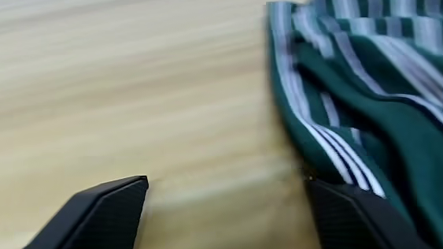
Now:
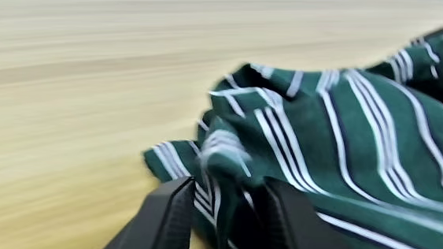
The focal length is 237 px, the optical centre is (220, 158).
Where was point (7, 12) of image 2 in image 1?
out of view
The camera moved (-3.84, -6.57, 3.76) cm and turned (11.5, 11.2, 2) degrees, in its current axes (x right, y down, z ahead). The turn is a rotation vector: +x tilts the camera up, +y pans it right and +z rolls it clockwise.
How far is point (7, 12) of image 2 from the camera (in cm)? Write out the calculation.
Same point in image 1: out of view, so can't triangulate
Depth by eye ~ 32.3 cm
